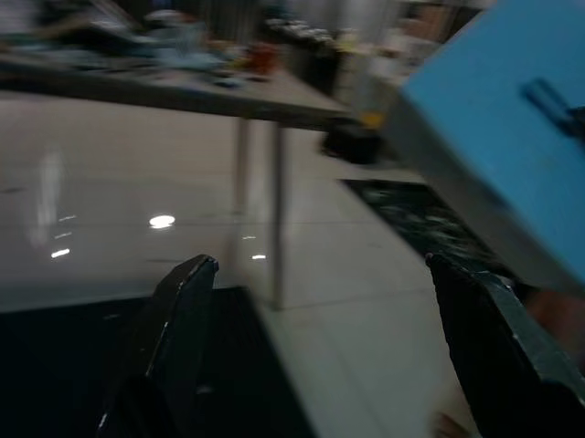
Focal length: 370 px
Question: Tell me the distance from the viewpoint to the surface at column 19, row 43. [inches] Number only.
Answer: 33.3

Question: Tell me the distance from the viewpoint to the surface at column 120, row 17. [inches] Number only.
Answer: 38.0

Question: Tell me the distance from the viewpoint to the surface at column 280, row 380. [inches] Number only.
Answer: 37.3

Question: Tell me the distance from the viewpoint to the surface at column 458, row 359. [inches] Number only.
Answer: 3.5

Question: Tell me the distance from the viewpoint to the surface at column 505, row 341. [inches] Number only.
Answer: 2.9

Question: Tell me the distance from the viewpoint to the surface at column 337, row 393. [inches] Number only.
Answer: 37.6

